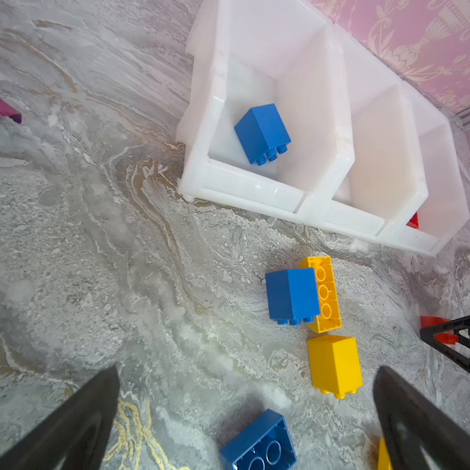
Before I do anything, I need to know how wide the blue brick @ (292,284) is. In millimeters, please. 43 millimeters
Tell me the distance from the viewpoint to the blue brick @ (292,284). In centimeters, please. 22 centimeters
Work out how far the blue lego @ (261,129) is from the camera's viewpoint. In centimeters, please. 23 centimeters
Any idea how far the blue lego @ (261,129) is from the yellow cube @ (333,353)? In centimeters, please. 19 centimeters
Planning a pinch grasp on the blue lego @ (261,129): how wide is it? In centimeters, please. 4 centimeters
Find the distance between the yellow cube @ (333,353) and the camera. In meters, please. 0.23 meters
